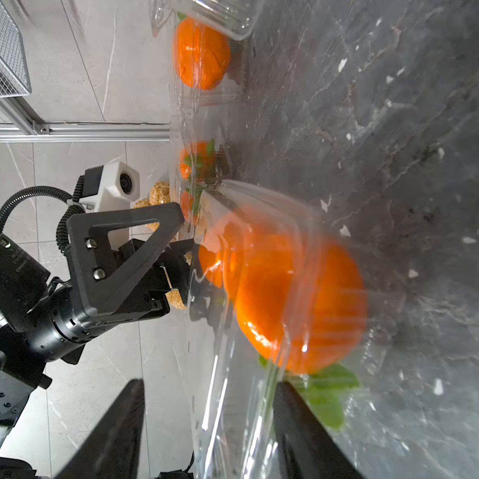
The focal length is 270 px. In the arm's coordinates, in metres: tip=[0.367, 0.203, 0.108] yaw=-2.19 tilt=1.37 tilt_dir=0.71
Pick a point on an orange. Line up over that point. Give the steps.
Orange: pixel (202, 48)
Going straight down, the gripper lands at: (435, 358)
Offset right in the picture ≈ -0.209 m
Offset up in the picture ≈ 0.181 m
Picture right, in the arm's axes = (cos(yaw), sin(yaw)) = (cos(-2.19), sin(-2.19)) = (-0.580, -0.814)
Picture up, in the arm's axes = (-sin(yaw), cos(yaw)) = (0.814, -0.580)
Move = offset right * picture right + offset up * picture up = -0.209 * (-0.580, -0.814) + 0.181 * (0.814, -0.580) = (0.269, 0.065) m
Goal = tip + move = (0.367, 0.203) + (0.269, 0.065) = (0.636, 0.268) m
Distance to move = sqrt(0.269^2 + 0.065^2) = 0.277 m
Already lined up (within 0.02 m)? 0.277 >= 0.02, so no
